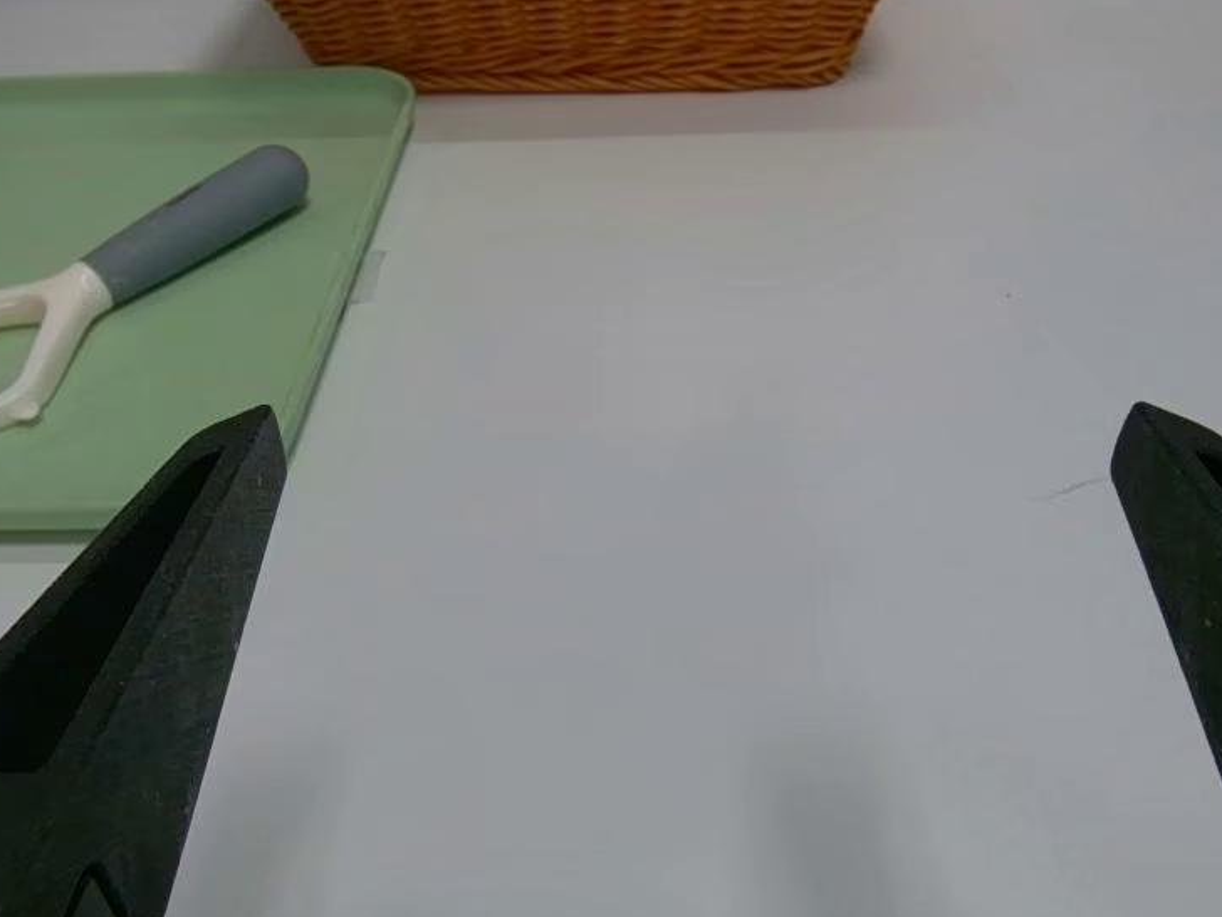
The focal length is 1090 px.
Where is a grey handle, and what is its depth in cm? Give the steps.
Location: (252, 192)
Edge pixels: (103, 280), (302, 161)
Span in the image = sqrt((302 - 103)^2 + (280 - 161)^2) = 232 px
Real span ≈ 7.9 cm
Distance = focal length * real span / span in the image = 1090 * 7.9 / 232 = 37.1 cm
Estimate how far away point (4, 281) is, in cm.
35.9
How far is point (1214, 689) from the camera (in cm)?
9.8
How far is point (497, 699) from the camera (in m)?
0.228
